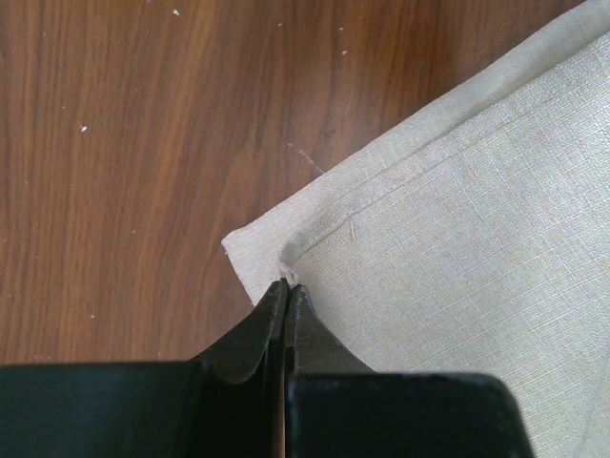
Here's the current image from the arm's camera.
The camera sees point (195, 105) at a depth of 7.9 in.
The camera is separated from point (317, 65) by 7.3 in.
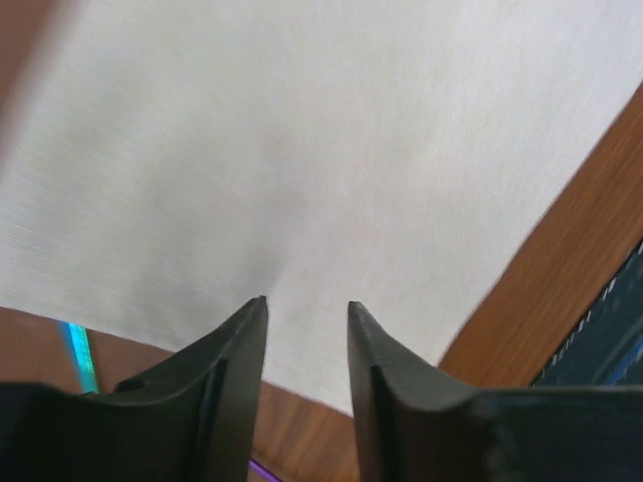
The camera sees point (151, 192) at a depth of 6.9 in.
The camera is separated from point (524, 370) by 10.8 in.
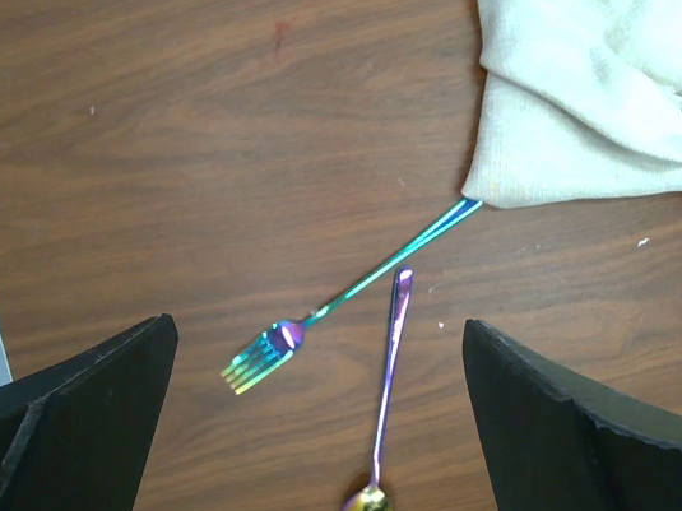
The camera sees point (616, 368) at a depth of 13.9 in.
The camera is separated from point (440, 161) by 13.2 in.
